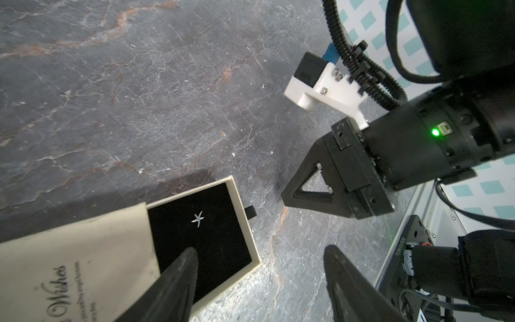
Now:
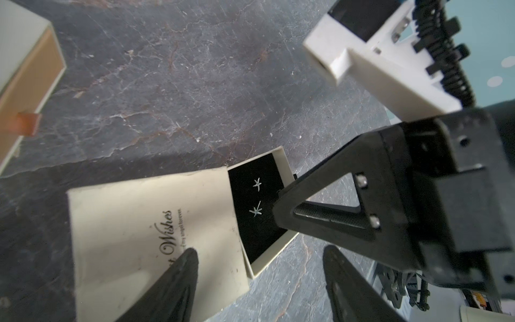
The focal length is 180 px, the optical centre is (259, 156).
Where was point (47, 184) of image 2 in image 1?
out of view
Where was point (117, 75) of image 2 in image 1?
[50, 118]
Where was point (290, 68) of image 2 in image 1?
[260, 81]
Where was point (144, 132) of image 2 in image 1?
[76, 171]
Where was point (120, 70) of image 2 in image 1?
[53, 112]
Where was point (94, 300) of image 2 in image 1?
out of view
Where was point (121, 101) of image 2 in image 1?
[52, 142]
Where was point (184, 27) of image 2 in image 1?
[131, 60]
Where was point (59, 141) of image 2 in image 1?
out of view
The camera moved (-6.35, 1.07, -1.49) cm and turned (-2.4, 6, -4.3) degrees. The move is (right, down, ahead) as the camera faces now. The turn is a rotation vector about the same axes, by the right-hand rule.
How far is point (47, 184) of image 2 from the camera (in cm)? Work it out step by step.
In image 1: out of view, so can't triangulate
Depth ~ 9.9 cm
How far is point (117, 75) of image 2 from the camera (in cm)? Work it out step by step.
In image 1: (50, 118)
Lens distortion: small, but non-square pixels can throw off triangulation
Depth ~ 13.1 cm
